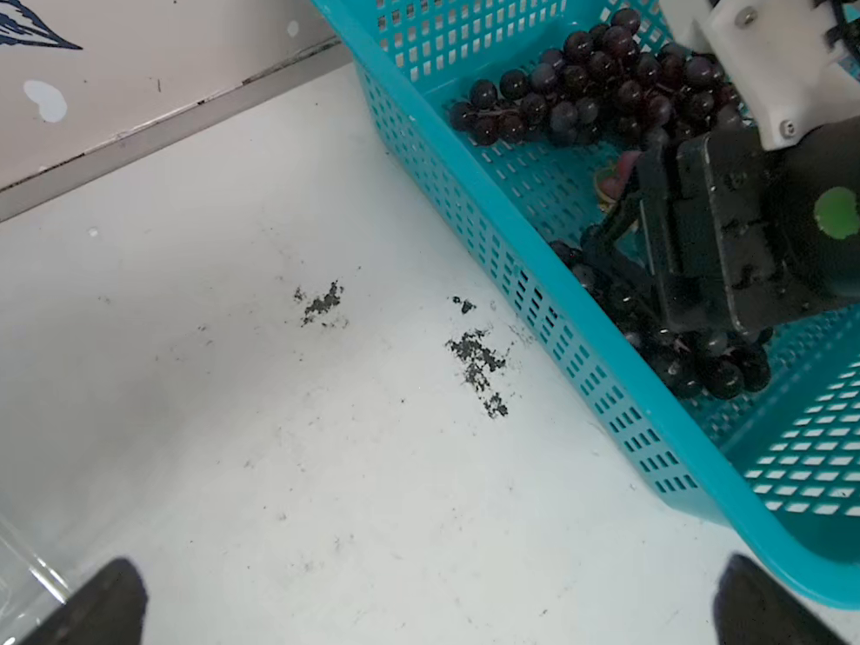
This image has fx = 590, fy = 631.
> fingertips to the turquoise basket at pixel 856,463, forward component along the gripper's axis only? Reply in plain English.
Looking down the gripper's axis, the fingertips are behind the turquoise basket at pixel 856,463 by 0.117 m.
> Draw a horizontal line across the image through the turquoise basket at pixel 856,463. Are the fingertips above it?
No.
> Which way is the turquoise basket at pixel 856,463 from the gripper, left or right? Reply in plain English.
To reach the turquoise basket at pixel 856,463, the hand has to go right.
